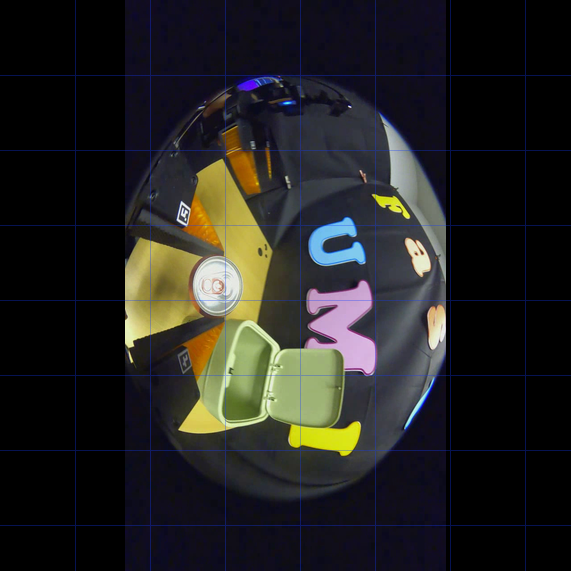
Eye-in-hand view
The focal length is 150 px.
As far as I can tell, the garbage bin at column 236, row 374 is 37 centimeters from the camera.
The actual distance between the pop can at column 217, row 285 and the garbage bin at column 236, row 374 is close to 39 centimeters.
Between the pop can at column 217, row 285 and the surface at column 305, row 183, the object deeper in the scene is the surface at column 305, row 183.
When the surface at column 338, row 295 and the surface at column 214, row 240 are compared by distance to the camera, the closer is the surface at column 214, row 240.
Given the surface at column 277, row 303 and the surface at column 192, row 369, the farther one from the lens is the surface at column 277, row 303.
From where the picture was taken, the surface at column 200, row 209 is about 8 centimeters away.
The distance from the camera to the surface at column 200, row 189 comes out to 37 centimeters.
